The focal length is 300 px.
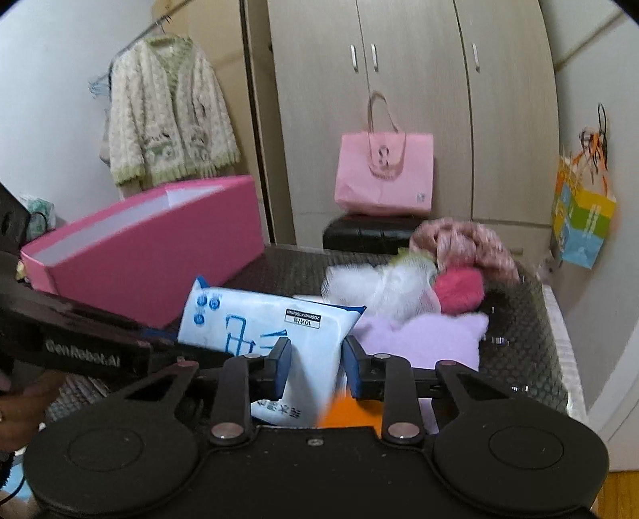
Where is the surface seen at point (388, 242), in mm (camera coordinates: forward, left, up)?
(892, -208, 53)

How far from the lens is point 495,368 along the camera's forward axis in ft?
0.593

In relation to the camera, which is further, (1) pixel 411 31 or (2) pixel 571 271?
(1) pixel 411 31

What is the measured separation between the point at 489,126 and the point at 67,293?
1.131m

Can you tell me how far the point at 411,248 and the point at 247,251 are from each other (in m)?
0.215

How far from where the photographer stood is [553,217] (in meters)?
0.689

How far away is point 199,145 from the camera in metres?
1.114

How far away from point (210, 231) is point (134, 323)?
0.166 m

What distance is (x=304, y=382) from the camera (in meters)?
0.142

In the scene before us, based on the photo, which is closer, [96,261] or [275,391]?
[275,391]

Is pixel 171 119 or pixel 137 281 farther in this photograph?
pixel 171 119

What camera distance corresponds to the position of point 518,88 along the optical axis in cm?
73.0

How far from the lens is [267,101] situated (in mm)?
1251

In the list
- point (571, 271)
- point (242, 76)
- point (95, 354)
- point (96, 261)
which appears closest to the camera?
point (95, 354)

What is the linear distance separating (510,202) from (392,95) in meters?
0.561

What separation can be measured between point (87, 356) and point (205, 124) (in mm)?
1269

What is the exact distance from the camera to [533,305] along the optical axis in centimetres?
23.7

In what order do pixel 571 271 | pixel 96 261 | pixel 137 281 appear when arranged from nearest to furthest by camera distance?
pixel 96 261 < pixel 137 281 < pixel 571 271

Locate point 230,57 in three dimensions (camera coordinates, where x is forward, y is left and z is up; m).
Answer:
(1.117, 0.406, 0.946)

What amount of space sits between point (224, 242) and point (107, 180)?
1.498 meters

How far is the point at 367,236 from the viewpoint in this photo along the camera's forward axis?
3.009ft

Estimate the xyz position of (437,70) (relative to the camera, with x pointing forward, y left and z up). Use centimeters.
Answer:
(81.5, -40.2, 65.1)

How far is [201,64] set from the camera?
1019 millimetres
